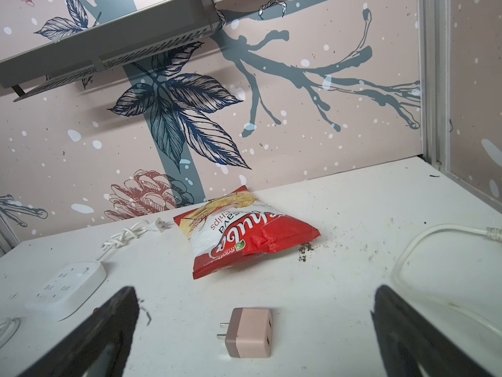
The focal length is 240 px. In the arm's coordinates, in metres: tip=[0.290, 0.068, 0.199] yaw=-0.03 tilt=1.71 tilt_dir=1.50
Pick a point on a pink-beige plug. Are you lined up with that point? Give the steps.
Pink-beige plug: pixel (249, 333)
Going straight down, the gripper lands: below the picture
Error right in the picture ≈ -0.043 m
Error up in the picture ≈ 0.115 m
Picture right, in the arm's axes = (cos(yaw), sin(yaw)) = (cos(-0.03), sin(-0.03)) = (1.000, -0.030)
Picture up, in the arm's axes = (-sin(yaw), cos(yaw)) = (0.030, 1.000)
Move = error right × picture right + error up × picture up = -0.043 × (1.000, -0.030) + 0.115 × (0.030, 1.000) = (-0.040, 0.116) m
New position = tip + move = (0.290, 0.068) + (-0.040, 0.116) = (0.250, 0.184) m
Length of the move = √((-0.040)² + 0.116²) = 0.123 m
Lined up (within 0.02 m)? 0.123 ≥ 0.02, so no
